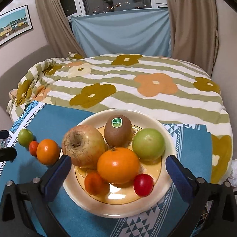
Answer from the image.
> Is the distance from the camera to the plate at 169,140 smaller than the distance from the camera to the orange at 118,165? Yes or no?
no
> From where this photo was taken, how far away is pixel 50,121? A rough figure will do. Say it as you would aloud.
two hundred ninety-nine millimetres
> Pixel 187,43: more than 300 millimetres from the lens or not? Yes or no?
yes
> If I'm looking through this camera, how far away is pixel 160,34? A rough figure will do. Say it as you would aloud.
nine hundred sixty-five millimetres
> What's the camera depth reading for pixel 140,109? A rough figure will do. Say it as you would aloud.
five hundred forty-three millimetres
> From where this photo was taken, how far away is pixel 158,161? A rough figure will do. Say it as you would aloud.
one hundred seventy-four millimetres
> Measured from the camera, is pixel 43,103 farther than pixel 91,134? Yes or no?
yes
